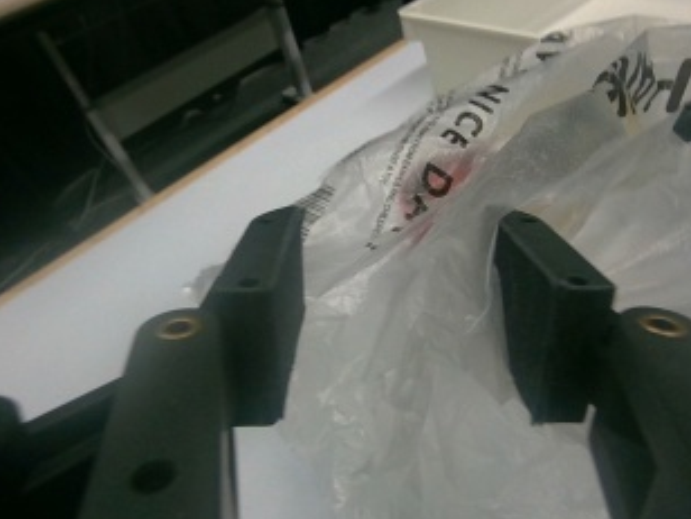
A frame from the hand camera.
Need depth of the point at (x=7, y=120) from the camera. 5.1 feet
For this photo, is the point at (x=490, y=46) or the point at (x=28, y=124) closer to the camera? the point at (x=490, y=46)
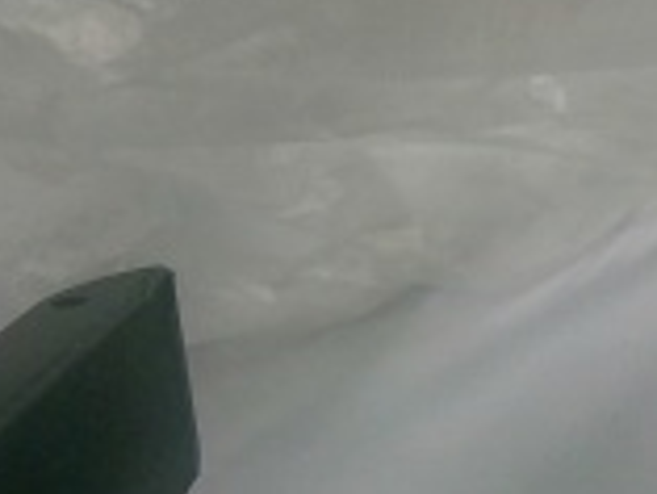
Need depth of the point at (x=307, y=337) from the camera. 0.6 feet
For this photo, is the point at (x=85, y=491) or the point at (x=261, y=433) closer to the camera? the point at (x=85, y=491)
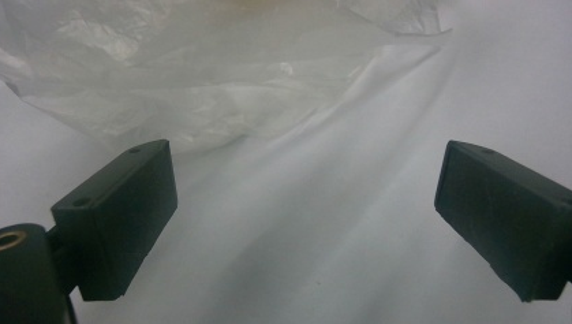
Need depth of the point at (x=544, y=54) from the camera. 0.7 feet
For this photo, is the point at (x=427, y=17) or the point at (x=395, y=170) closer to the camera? the point at (x=395, y=170)
